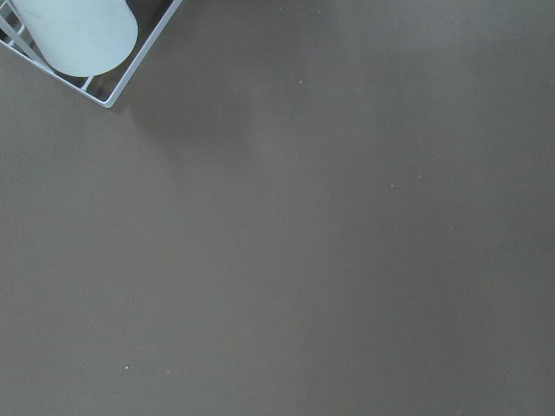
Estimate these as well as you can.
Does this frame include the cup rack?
Yes
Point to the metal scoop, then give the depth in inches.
I can't see the metal scoop here.
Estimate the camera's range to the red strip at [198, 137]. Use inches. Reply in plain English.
This photo doesn't show any red strip.
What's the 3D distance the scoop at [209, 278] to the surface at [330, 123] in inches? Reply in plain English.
I can't tell, because I don't see any scoop.
